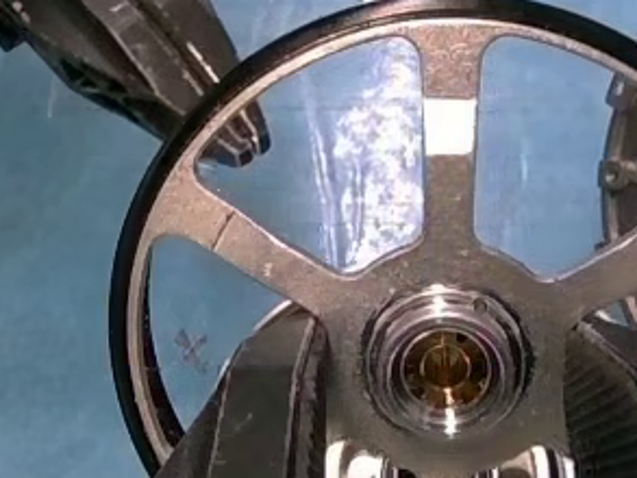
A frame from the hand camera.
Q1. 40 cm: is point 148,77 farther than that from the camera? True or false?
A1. False.

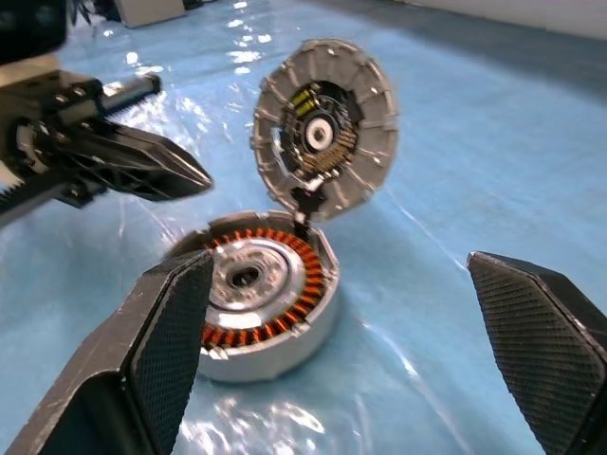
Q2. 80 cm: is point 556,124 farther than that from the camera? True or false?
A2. False.

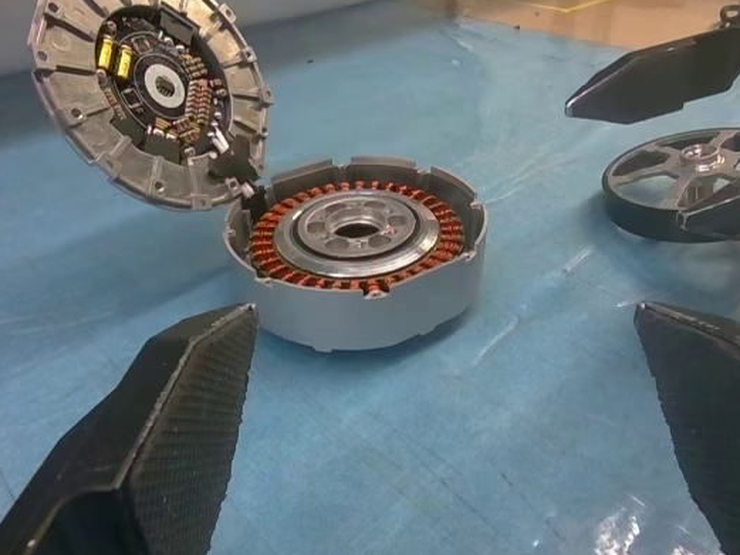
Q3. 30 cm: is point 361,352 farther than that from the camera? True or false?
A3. False.

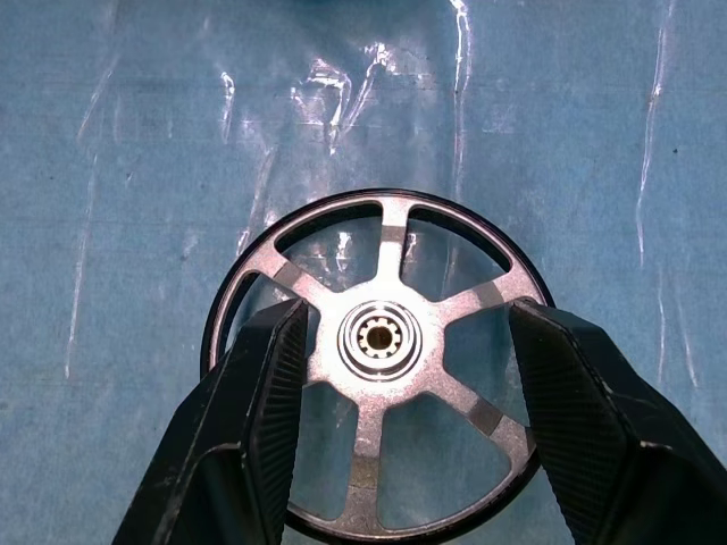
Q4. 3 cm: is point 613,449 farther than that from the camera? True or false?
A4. True.

